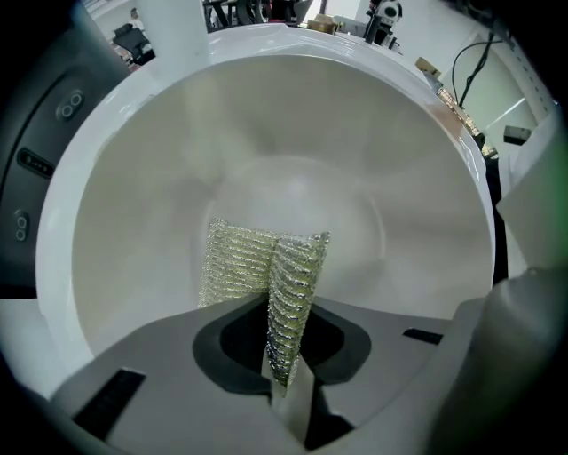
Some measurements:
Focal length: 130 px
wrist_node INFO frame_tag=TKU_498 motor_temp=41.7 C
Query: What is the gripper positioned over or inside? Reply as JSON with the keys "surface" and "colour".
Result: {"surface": "large round basin or tub", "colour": "white"}
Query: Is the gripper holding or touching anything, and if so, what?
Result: The gripper is holding a shiny, ridged mesh pad in a gold and silver colour that looks like a scrubber.
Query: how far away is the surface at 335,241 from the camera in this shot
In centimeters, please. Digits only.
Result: 12.9
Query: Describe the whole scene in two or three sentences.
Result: A grey gripper holds a shiny gold and silver mesh pad over a large, round white basin. Apart from the pad, the basin looks empty. Beyond the rim there is a dark panel with round details on the left, and assorted equipment and cables in a bright room.
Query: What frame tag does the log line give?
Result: The frame tag is TKU_498.
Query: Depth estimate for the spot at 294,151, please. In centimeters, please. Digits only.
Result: 13.7
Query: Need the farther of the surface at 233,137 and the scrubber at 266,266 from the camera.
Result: surface at 233,137
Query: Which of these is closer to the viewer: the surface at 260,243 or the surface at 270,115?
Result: surface at 260,243
